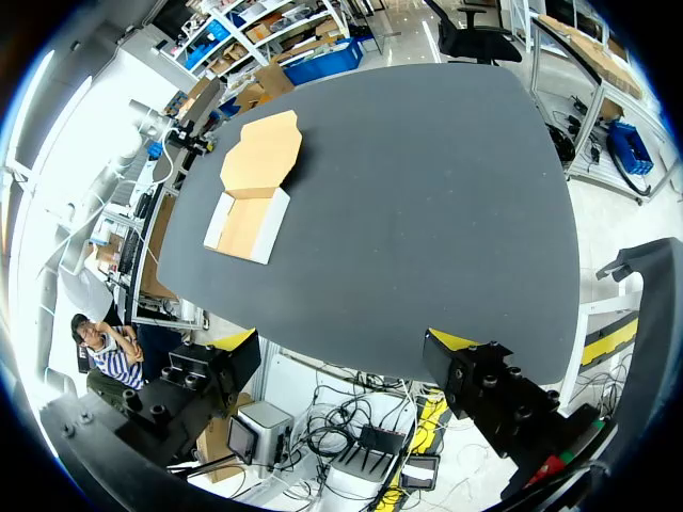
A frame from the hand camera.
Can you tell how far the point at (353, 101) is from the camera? 17.4 inches
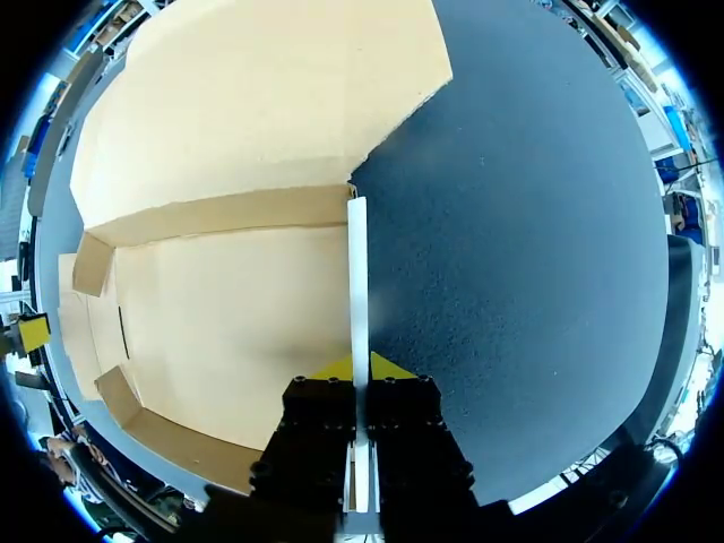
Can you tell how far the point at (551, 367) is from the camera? 4.4 inches
